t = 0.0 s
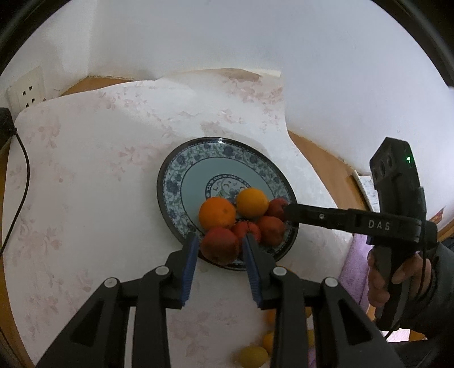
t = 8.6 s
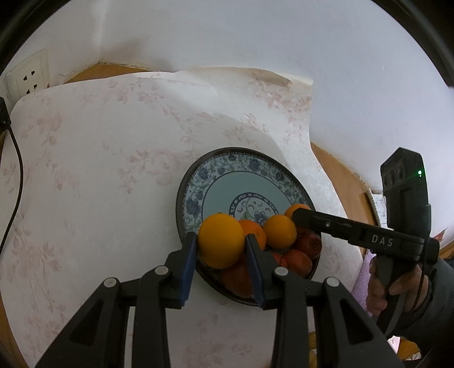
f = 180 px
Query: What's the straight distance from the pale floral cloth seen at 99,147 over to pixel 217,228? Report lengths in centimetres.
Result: About 15.5 centimeters.
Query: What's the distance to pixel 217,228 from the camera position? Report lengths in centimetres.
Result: About 11.2 centimeters.
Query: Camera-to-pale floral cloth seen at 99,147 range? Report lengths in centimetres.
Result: About 15.4 centimeters.
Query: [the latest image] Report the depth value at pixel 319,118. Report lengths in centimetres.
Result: About 30.7 centimeters.
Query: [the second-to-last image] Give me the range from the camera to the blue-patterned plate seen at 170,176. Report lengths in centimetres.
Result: About 18.5 centimeters.
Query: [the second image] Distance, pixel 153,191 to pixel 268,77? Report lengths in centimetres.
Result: About 27.3 centimeters.
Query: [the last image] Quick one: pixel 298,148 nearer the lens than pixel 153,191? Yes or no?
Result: No.
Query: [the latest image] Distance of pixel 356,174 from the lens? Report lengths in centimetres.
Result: About 40.4 centimeters.
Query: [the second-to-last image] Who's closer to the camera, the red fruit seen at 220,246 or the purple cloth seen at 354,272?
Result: The red fruit.
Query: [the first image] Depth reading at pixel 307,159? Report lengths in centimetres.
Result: About 33.9 centimeters.
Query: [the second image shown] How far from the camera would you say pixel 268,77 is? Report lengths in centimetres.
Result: About 25.3 centimeters.
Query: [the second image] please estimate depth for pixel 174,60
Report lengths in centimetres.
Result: About 25.9 centimeters.
